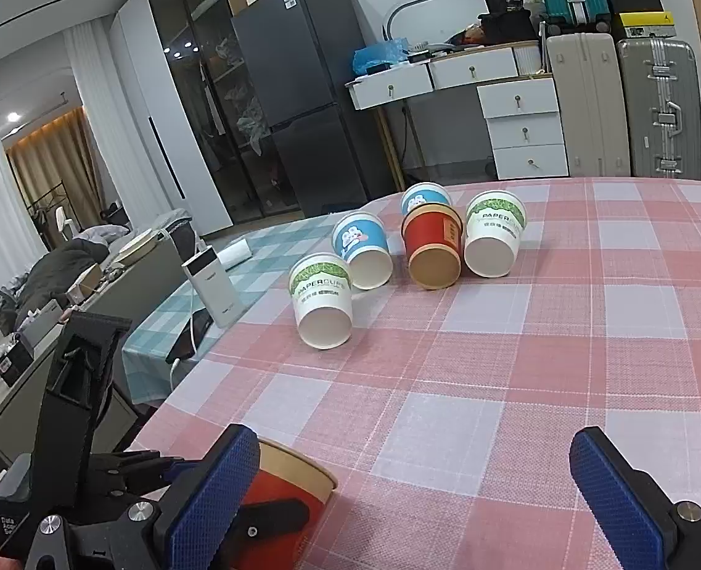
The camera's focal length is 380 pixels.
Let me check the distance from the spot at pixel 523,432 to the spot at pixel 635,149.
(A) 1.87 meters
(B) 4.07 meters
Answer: A
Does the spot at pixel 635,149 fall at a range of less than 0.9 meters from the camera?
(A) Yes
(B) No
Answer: B
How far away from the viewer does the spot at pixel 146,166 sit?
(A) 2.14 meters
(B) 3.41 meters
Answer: B
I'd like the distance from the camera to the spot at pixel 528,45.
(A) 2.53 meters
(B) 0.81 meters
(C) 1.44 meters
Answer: C
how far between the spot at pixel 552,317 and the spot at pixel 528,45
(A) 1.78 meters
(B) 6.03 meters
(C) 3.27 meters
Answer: A
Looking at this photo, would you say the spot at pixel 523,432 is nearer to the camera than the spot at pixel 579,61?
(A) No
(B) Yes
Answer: B
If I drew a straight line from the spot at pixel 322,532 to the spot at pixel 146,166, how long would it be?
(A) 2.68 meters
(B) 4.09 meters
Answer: B
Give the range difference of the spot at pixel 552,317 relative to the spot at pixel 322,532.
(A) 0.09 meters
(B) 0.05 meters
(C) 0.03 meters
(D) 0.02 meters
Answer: A
